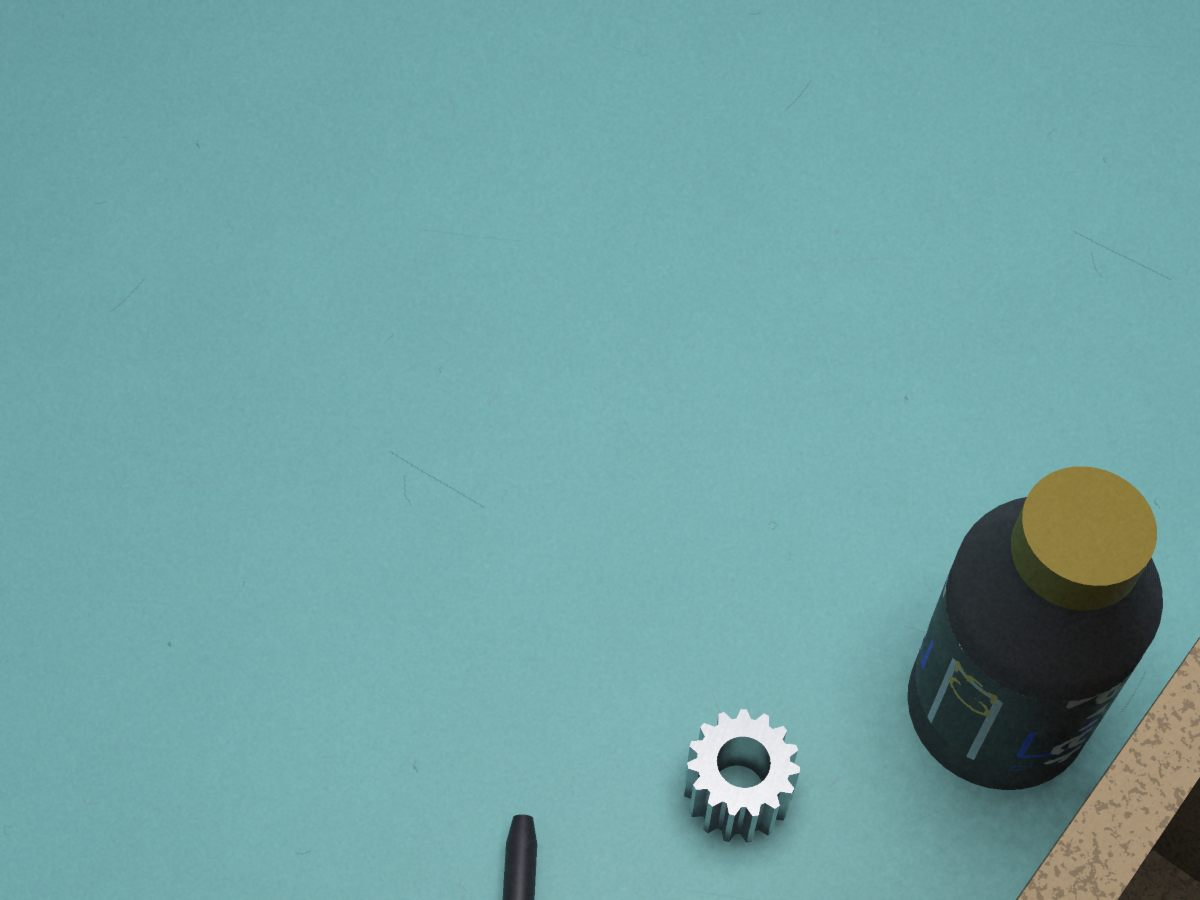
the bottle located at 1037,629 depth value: 42.9 cm
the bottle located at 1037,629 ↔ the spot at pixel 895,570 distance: 10.3 cm
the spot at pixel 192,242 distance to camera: 58.5 cm
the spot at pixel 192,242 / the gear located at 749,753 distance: 23.9 cm
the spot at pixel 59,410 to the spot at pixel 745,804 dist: 23.5 cm
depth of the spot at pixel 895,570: 53.0 cm
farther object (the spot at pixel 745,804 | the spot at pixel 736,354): the spot at pixel 736,354
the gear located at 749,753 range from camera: 49.2 cm
